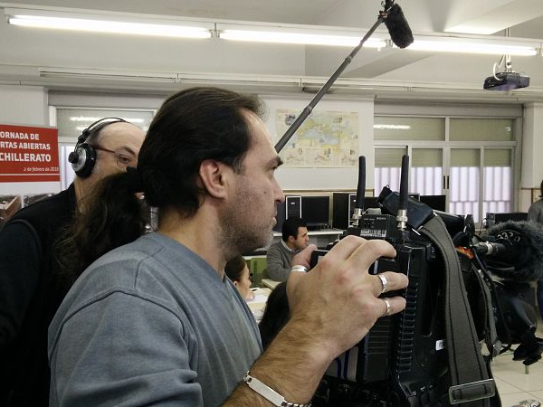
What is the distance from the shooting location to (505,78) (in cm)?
446

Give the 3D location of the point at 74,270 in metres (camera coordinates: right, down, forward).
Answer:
(-0.45, 0.15, 1.20)

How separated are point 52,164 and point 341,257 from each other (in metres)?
5.01

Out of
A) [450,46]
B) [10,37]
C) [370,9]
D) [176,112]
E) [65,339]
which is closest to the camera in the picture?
[65,339]

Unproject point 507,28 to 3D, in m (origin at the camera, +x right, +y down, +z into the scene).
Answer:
(2.09, -1.55, 4.65)

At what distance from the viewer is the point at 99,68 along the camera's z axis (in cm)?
593

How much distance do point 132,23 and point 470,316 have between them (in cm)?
325

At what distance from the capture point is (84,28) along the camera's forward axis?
3631 mm

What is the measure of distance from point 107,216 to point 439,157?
7932mm

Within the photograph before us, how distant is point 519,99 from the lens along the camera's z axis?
805 cm

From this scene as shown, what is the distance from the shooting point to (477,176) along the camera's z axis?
28.1 ft

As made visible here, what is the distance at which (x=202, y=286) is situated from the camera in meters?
0.80

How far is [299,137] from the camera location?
24.3 feet

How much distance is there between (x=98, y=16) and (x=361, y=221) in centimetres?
311

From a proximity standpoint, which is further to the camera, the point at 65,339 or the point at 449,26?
the point at 449,26

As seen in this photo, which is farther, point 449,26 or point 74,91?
point 74,91

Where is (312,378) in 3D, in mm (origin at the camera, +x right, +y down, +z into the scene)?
(56, 237, 708)

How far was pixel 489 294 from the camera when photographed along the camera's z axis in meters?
1.20

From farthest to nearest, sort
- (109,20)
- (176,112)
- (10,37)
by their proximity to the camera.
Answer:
(10,37)
(109,20)
(176,112)

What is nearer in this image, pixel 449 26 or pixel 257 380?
pixel 257 380

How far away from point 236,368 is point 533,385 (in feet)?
14.3

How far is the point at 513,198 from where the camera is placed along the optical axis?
870cm

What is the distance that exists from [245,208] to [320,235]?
6.66 m
